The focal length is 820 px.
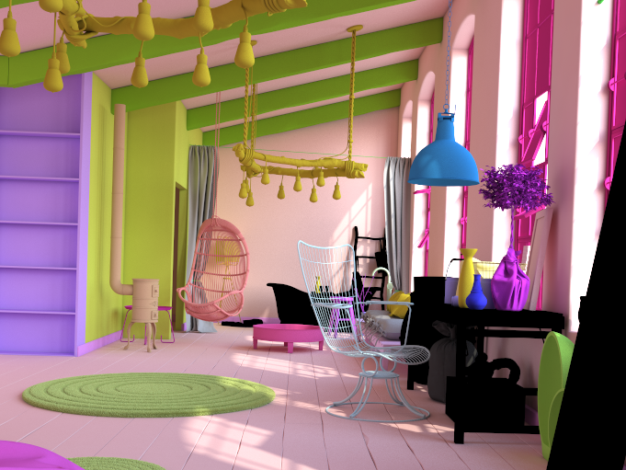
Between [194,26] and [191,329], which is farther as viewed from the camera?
[191,329]

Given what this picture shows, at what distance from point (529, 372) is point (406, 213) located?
22.0 ft

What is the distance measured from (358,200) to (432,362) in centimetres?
792

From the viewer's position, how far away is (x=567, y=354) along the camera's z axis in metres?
4.37

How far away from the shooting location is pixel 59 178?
28.5 ft

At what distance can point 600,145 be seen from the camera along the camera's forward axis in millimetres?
5005

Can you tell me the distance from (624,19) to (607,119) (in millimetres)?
583

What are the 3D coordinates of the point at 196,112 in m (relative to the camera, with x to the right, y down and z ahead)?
(-1.69, -1.76, 12.00)

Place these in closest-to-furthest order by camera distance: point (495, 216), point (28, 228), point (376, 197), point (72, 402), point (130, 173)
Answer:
1. point (72, 402)
2. point (495, 216)
3. point (28, 228)
4. point (130, 173)
5. point (376, 197)

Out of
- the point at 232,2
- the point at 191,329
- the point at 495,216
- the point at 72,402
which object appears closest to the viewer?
the point at 232,2

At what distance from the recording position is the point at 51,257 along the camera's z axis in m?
8.88

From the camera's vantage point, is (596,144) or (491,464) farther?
(596,144)

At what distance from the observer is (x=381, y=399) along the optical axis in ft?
21.1

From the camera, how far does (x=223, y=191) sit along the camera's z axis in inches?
558

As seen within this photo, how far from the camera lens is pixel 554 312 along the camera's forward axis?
16.7 feet

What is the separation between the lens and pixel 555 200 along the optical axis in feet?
17.5

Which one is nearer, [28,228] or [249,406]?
[249,406]

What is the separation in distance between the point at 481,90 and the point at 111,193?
475 cm

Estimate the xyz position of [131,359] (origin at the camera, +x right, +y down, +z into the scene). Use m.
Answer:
(-1.91, 1.31, 8.58)

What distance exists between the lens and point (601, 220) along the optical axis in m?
4.99

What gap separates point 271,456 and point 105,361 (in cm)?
436

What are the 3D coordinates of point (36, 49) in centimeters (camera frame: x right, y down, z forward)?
(-262, -175, 792)

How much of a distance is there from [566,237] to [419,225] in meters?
6.89
